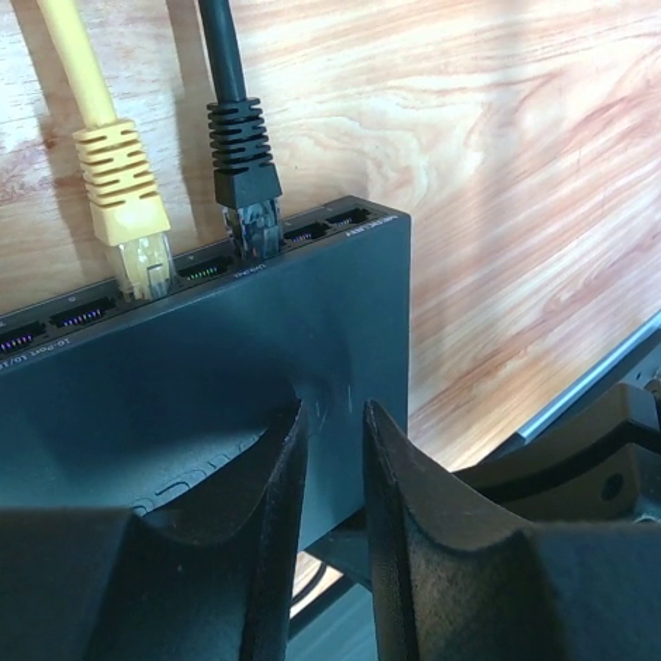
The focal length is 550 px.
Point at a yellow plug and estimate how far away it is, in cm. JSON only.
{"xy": [131, 221], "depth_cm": 10.8}
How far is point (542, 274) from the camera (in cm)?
26.1
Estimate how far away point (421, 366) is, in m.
0.224
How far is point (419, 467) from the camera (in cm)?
9.8
